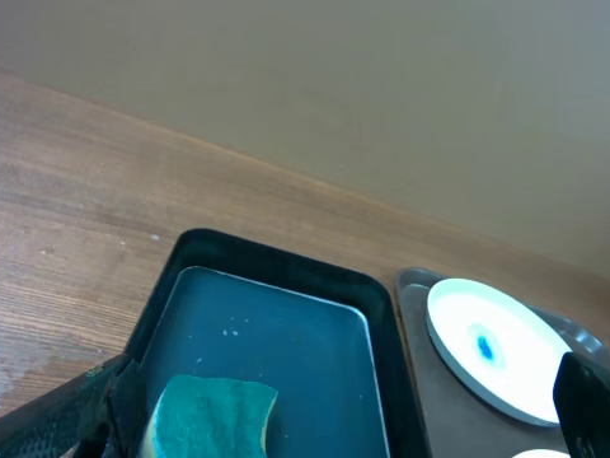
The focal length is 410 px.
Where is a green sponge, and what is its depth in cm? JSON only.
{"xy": [209, 416], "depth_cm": 22.7}
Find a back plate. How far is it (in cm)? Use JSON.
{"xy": [487, 346], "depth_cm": 44.0}
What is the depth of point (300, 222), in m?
0.50
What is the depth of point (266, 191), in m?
0.53
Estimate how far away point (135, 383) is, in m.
0.09
